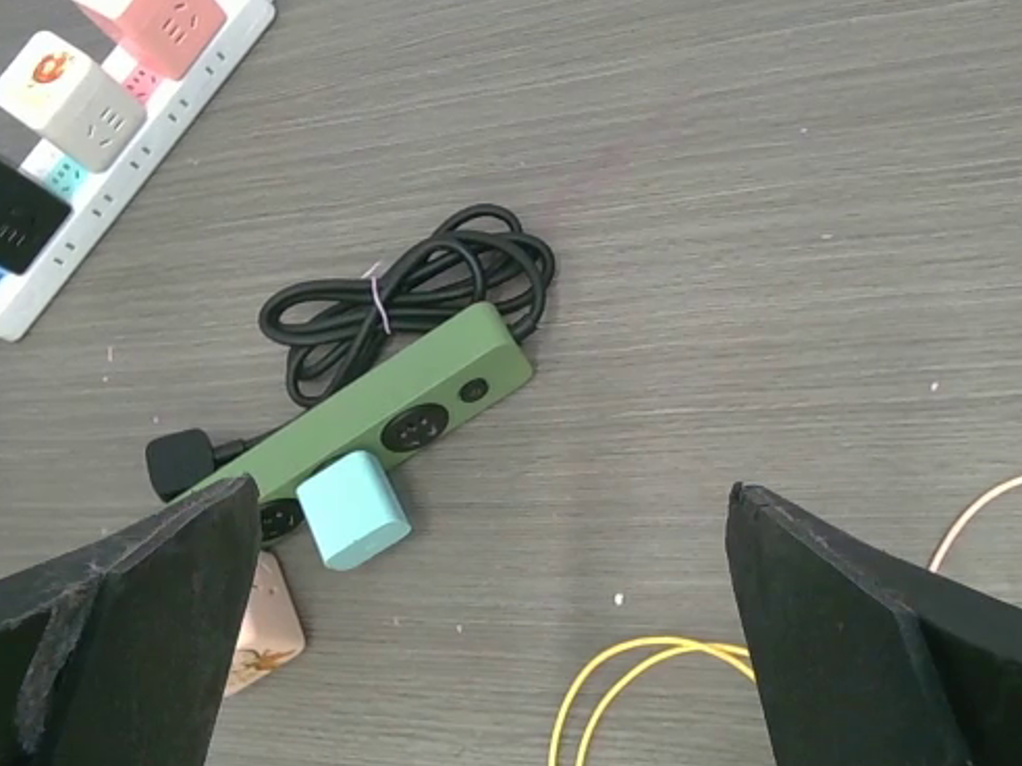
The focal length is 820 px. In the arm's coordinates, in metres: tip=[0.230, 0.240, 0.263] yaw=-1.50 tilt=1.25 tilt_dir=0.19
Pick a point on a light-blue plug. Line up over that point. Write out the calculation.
Light-blue plug: at (347, 499)
Where the gripper would land: (685, 630)
Offset right in the picture ≈ -0.146 m
Offset up in the picture ≈ 0.059 m
Picture right, in the arm's axes = (cos(yaw), sin(yaw)) = (cos(-1.50), sin(-1.50)) = (0.071, -0.997)
Picture up, in the arm's axes = (-sin(yaw), cos(yaw)) = (0.997, 0.071)
Move = offset right · picture right + offset up · picture up = -0.146 · (0.071, -0.997) + 0.059 · (0.997, 0.071) = (0.048, 0.150) m
Target = tip + move = (0.230, 0.240) + (0.048, 0.150) = (0.278, 0.390) m
Distance to move = √(0.048² + 0.150²) = 0.157 m
Already lined up (within 0.02 m)? 0.157 ≥ 0.02, so no
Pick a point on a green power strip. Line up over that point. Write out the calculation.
Green power strip: at (468, 364)
Where the gripper would land: (685, 630)
Offset right in the picture ≈ -0.087 m
Offset up in the picture ≈ 0.121 m
Picture right, in the arm's axes = (cos(yaw), sin(yaw)) = (cos(-1.50), sin(-1.50)) = (0.071, -0.997)
Picture up, in the arm's axes = (-sin(yaw), cos(yaw)) = (0.997, 0.071)
Move = offset right · picture right + offset up · picture up = -0.087 · (0.071, -0.997) + 0.121 · (0.997, 0.071) = (0.114, 0.095) m
Target = tip + move = (0.230, 0.240) + (0.114, 0.095) = (0.344, 0.335) m
Distance to move = √(0.114² + 0.095²) = 0.148 m
Already lined up (within 0.02 m)? 0.148 ≥ 0.02, so no
